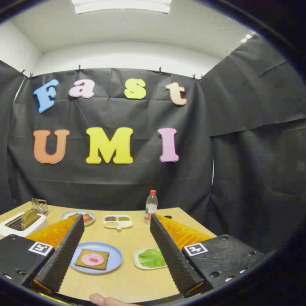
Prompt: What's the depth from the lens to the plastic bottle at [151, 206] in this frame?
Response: 667 mm

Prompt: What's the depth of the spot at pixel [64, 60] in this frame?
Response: 897 mm

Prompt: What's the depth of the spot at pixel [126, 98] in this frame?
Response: 1041 mm

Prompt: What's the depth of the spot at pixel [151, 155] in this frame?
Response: 1059 mm

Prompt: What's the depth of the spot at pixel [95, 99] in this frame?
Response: 969 mm

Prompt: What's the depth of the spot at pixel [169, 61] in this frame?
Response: 1176 mm

